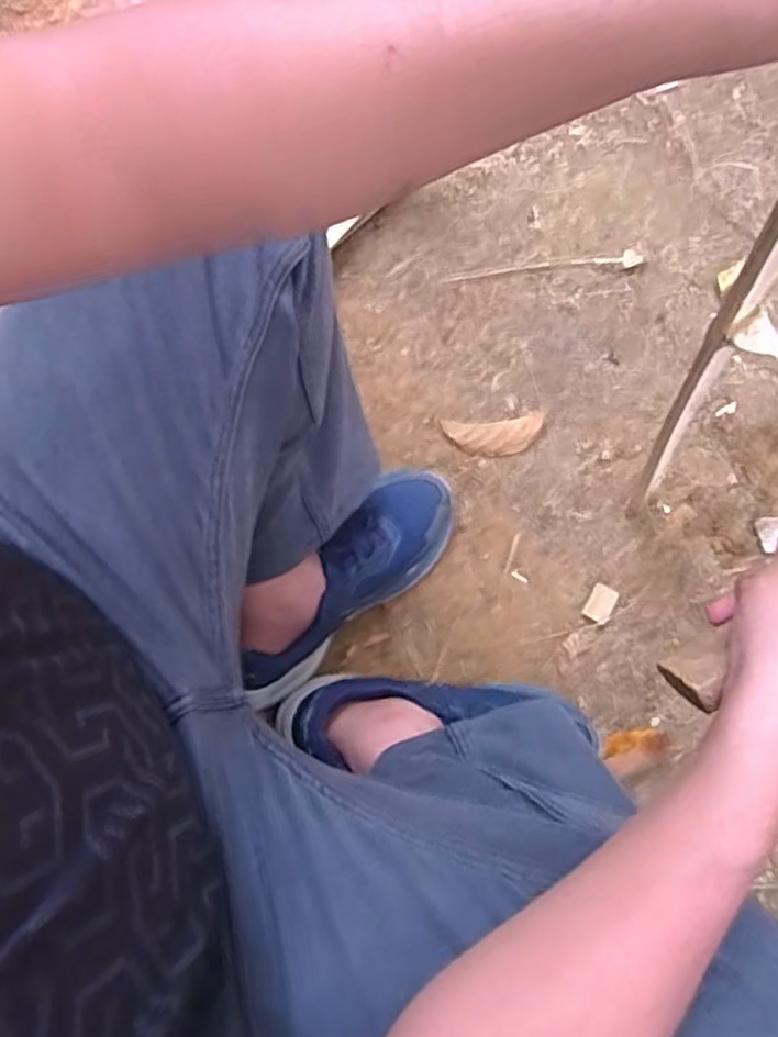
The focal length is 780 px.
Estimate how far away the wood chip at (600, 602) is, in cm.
79.7
